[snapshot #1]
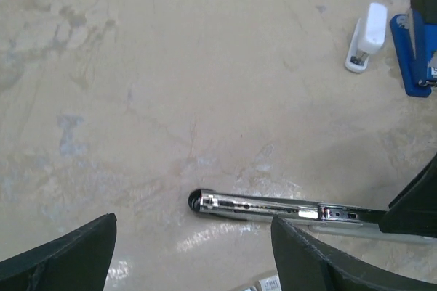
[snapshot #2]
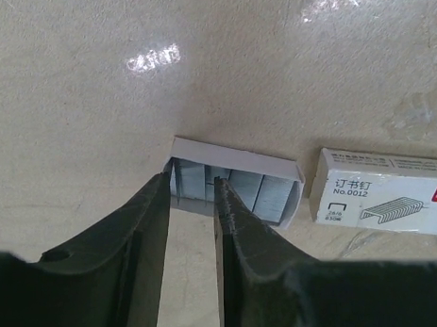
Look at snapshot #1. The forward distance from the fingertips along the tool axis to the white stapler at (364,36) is 29.6 cm.
